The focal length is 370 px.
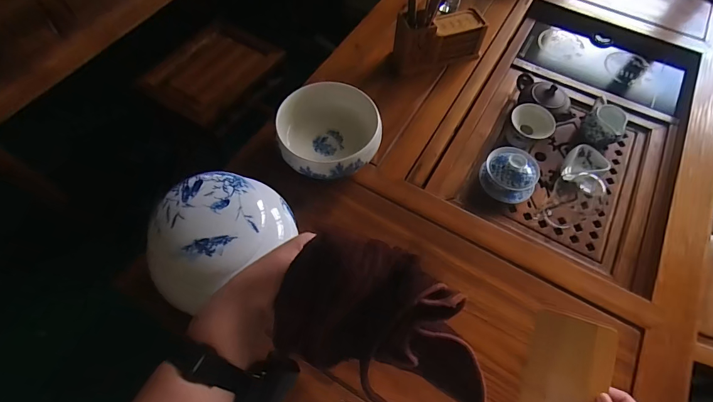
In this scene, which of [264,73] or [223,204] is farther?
[264,73]

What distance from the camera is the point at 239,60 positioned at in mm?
1327

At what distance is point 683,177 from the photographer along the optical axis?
2.301 feet

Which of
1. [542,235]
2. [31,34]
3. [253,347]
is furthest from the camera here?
[31,34]

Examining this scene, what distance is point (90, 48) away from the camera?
121.7 centimetres

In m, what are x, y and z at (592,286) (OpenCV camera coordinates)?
(0.379, 0.138, 0.602)

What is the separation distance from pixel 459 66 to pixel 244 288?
2.313 feet

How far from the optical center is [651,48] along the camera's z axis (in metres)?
0.908

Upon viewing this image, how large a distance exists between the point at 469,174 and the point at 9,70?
4.134 feet

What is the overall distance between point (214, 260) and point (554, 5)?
1.081m

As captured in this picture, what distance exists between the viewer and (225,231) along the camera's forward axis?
443 mm

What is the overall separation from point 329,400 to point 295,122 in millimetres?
458

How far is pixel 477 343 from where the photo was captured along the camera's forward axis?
22.52 inches

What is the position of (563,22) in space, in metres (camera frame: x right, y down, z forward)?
(0.539, -0.466, 0.976)

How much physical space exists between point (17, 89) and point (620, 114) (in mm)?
1551

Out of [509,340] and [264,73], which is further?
[264,73]

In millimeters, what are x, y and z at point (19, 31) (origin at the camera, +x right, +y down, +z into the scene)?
(-919, -462, 1019)

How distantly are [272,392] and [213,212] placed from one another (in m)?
0.214

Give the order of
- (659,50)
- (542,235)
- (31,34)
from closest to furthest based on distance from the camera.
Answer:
1. (542,235)
2. (659,50)
3. (31,34)

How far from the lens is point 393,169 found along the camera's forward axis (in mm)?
715

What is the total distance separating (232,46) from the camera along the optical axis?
135.2 cm

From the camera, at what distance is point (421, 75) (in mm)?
824
